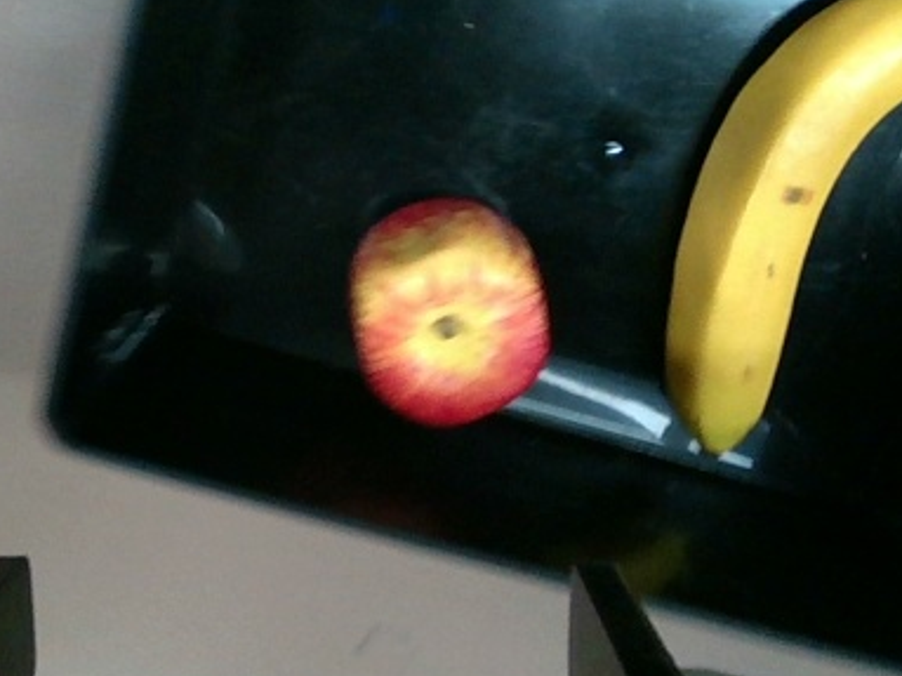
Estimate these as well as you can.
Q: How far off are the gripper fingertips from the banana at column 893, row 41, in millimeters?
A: 259
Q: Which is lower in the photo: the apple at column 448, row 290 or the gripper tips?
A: The gripper tips
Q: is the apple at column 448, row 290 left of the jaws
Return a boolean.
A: False
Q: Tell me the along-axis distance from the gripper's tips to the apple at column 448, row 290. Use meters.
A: 0.126
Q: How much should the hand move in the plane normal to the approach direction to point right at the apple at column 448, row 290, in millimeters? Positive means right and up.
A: [38, 43]
